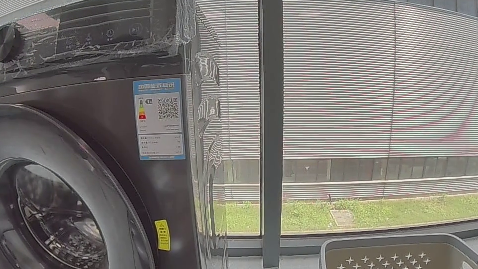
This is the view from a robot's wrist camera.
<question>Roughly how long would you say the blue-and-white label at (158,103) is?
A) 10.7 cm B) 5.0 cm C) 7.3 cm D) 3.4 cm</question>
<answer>A)</answer>
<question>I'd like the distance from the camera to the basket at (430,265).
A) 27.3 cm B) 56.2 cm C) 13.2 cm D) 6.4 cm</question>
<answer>B)</answer>
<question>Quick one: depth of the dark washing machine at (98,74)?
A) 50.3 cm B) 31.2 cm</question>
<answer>B)</answer>
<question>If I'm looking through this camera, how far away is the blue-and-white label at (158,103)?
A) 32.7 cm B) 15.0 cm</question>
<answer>A)</answer>
